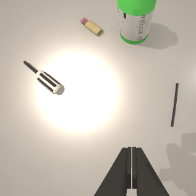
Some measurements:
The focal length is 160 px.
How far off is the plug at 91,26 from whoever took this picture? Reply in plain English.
Relative to the camera, the plug at 91,26 sits at a depth of 0.268 meters.
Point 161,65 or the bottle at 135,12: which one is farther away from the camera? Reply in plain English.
For point 161,65 versus the bottle at 135,12, the deeper object is point 161,65.
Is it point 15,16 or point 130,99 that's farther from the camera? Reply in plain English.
Of point 15,16 and point 130,99, the one sitting further away is point 15,16.
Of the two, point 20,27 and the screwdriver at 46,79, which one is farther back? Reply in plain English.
Of point 20,27 and the screwdriver at 46,79, the camera is farther from point 20,27.
